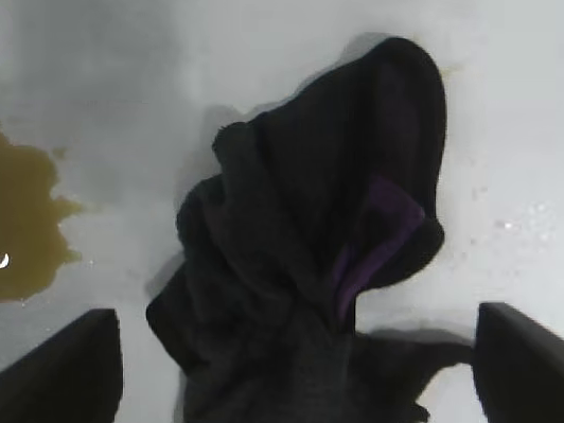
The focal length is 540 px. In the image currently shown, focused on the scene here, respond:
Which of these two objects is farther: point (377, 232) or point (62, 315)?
point (62, 315)

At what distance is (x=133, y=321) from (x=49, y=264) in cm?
3.5

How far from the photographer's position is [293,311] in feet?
0.525

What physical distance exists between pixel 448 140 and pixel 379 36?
0.126 ft

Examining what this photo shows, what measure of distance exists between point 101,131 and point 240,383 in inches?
3.69

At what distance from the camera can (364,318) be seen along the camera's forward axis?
177 millimetres

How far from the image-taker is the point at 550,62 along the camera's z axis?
0.525ft

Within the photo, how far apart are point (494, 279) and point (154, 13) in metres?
0.136

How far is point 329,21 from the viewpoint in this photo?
0.167m

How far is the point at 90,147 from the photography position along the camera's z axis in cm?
18.3

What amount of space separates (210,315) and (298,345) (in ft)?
0.103

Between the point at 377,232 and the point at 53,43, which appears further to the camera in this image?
the point at 53,43

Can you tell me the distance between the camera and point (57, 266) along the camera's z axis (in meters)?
0.189

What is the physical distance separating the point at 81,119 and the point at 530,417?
0.155 meters

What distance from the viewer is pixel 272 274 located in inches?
6.15

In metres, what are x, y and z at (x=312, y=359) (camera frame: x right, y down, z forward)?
(0.009, 0.043, 0.156)

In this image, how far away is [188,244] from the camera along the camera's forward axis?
0.170 meters

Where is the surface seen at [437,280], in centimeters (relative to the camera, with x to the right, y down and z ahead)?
(4.9, 2.2, 17.2)

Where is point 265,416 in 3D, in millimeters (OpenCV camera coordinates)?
(-5, 61, 164)

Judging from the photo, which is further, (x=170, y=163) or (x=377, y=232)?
(x=170, y=163)

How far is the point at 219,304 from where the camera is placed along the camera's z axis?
0.560 ft
